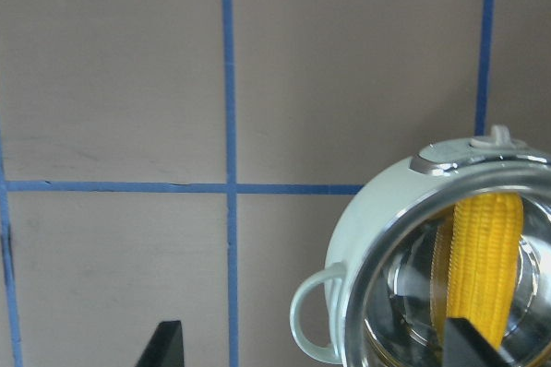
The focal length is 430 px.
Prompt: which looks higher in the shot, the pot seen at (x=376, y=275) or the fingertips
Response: In the shot, the pot seen at (x=376, y=275) appears higher than the fingertips.

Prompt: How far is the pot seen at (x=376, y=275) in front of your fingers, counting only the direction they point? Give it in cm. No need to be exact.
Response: It's 14 cm.

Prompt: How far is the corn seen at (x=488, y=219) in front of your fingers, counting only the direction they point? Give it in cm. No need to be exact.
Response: It's 17 cm.

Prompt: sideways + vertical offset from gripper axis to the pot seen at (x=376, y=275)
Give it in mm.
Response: You'd move 58 mm right and 28 mm down.

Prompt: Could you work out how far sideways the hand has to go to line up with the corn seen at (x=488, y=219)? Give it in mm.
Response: 151 mm right or so.

